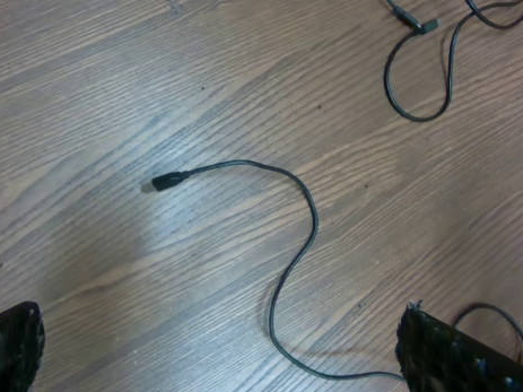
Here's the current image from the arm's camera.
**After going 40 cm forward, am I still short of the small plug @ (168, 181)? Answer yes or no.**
No

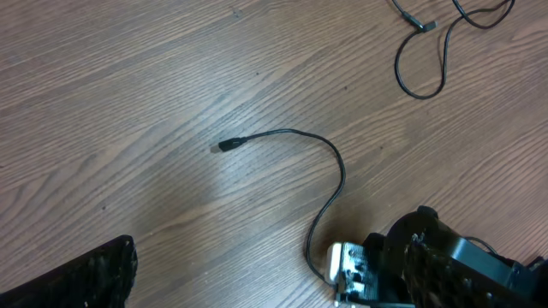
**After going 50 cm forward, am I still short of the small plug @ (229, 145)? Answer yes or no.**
No

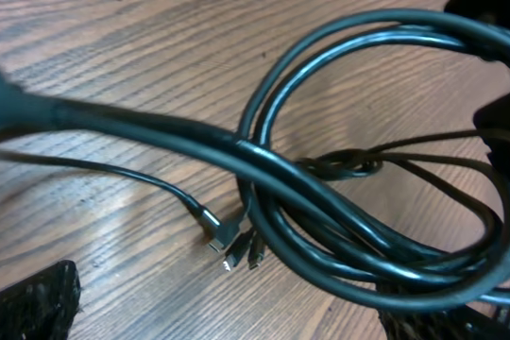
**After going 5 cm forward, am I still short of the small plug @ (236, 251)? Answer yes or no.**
Yes

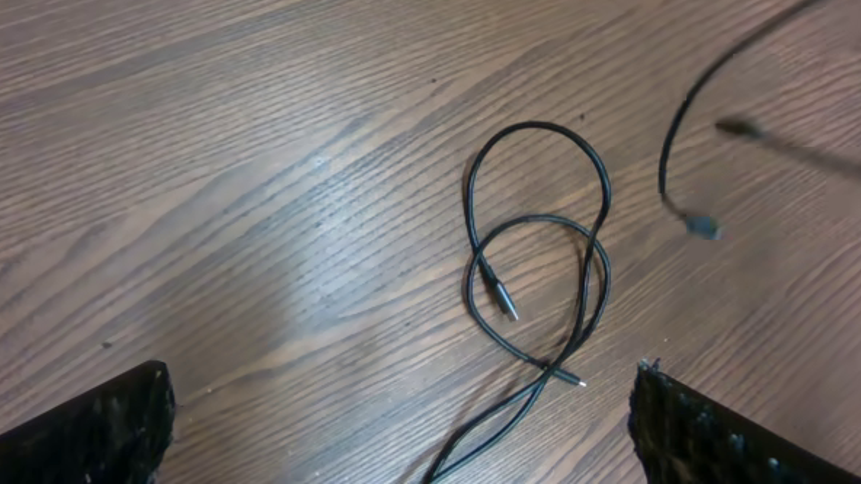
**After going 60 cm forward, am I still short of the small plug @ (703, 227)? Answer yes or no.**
No

